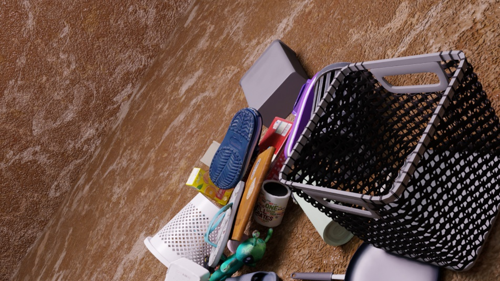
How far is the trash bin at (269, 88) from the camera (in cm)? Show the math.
Edges: (295, 53), (249, 107)
Actual size across the view ≈ 21.5 cm
Apparent size = √((295 - 249)² + (107 - 53)²) = 71 px
Focal length ≈ 480 px
Distance from the camera = focal length × actual size / apparent size = 480 × 21.5 / 71 = 145.4 cm
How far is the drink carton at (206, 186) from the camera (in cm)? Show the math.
Edges: (190, 174), (229, 198)
Actual size across the view ≈ 13.8 cm
Apparent size = √((229 - 190)² + (198 - 174)²) = 46 px
Distance from the camera = focal length × actual size / apparent size = 480 × 13.8 / 46 = 144.0 cm
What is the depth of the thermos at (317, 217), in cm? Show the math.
Edges: (291, 195), (350, 238)
Actual size across the view ≈ 16.3 cm
Apparent size = √((350 - 291)² + (238 - 195)²) = 73 px
Distance from the camera = focal length × actual size / apparent size = 480 × 16.3 / 73 = 107.2 cm
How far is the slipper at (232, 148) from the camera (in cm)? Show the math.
Edges: (256, 109), (219, 188)
Actual size across the view ≈ 23.6 cm
Apparent size = √((256 - 219)² + (188 - 109)²) = 87 px
Distance from the camera = focal length × actual size / apparent size = 480 × 23.6 / 87 = 130.2 cm
